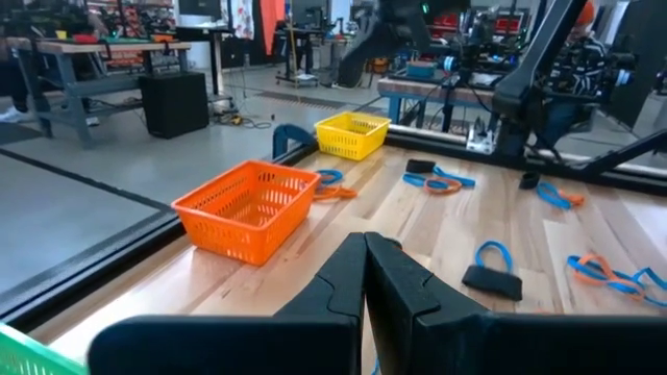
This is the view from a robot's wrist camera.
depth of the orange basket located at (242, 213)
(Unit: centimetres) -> 45.2
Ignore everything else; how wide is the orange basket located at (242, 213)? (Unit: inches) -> 4.9
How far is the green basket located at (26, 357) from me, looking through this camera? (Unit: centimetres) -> 19.7
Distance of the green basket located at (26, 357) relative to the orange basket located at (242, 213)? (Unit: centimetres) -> 27.0
